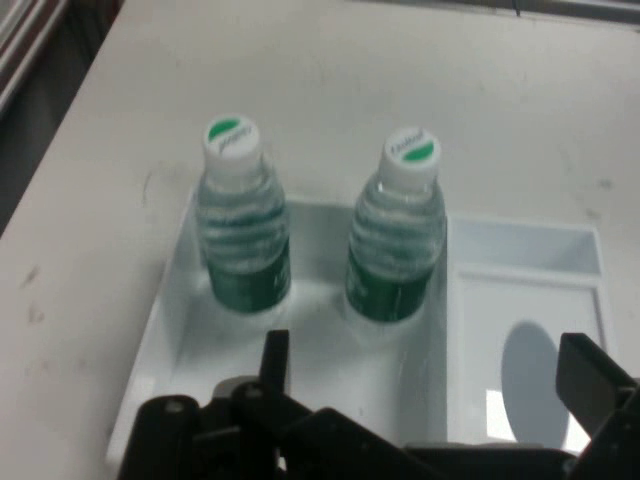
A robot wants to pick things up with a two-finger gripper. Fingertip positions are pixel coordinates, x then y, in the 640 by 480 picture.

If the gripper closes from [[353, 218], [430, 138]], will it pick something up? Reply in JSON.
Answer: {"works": true}

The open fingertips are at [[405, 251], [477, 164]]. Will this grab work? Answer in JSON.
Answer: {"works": false, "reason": "slips"}

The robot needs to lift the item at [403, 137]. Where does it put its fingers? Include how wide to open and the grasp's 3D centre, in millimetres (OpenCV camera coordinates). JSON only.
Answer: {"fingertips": [[351, 185], [455, 204]], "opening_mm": 60, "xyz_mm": [47, -26, 346]}

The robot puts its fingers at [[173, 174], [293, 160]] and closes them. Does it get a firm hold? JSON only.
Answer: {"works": true}

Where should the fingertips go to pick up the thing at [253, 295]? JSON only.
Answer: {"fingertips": [[173, 165], [293, 191]]}

